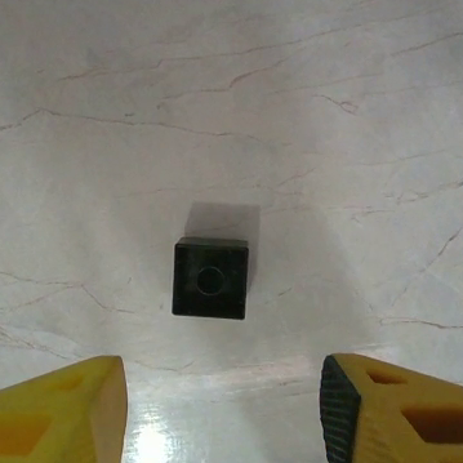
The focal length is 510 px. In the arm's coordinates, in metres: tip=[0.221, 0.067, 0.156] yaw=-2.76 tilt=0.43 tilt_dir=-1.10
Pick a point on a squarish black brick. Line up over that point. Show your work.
Squarish black brick: pixel (210, 279)
Spot straight below the gripper: (235, 265)
Error right in the image: about -0.011 m
Error up in the image: about -0.005 m
Image right, in the arm's axes = (cos(yaw), sin(yaw)) = (cos(-2.76), sin(-2.76)) = (-0.928, -0.372)
Image up, in the arm's axes = (-sin(yaw), cos(yaw)) = (0.372, -0.928)
Move = error right * image right + error up * image up = -0.011 * (-0.928, -0.372) + (-0.005) * (0.372, -0.928) = (0.008, 0.009) m
New position = tip + move = (0.221, 0.067) + (0.008, 0.009) = (0.229, 0.076) m
Length of the move = sqrt(0.008^2 + 0.009^2) = 0.012 m
Lined up already (within 0.02 m)? 0.012 < 0.02, so yes
